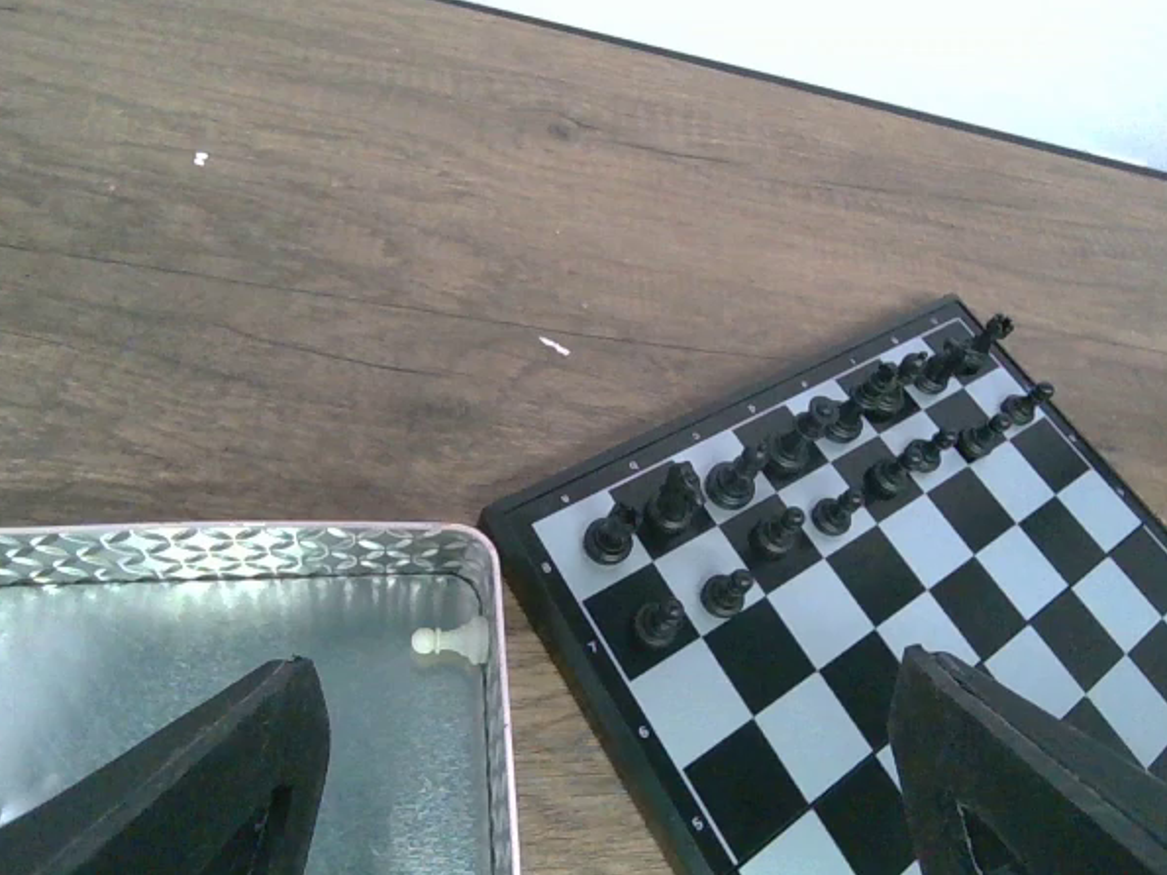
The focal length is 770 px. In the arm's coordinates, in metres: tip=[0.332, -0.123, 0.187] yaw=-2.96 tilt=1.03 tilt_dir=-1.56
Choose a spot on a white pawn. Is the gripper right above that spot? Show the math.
White pawn: at (469, 640)
Going straight down, the gripper lands at: (469, 828)
Gap right in the image ~ -0.005 m
Gap up in the image ~ 0.054 m
Image right, in the arm's axes = (cos(yaw), sin(yaw)) = (cos(-2.96), sin(-2.96)) = (-0.984, -0.181)
Image up, in the arm's axes = (-sin(yaw), cos(yaw)) = (0.181, -0.984)
Move = gap right * image right + gap up * image up = -0.005 * (-0.984, -0.181) + 0.054 * (0.181, -0.984) = (0.015, -0.052) m
Goal = tip + move = (0.332, -0.123) + (0.015, -0.052) = (0.347, -0.175) m
Length of the move = sqrt(0.015**2 + (-0.052)**2) = 0.054 m
Lined up (within 0.02 m)? 0.054 >= 0.02, so no
